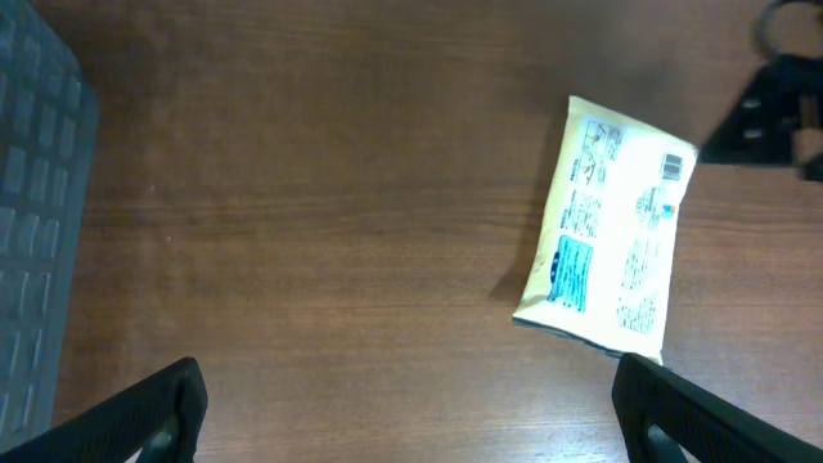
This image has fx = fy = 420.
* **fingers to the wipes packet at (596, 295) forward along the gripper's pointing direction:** 9.3 in
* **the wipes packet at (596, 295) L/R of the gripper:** right
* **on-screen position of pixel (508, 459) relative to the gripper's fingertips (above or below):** below
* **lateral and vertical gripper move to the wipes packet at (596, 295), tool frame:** right by 6.4 in; down by 5.5 in
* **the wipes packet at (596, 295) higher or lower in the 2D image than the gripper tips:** higher
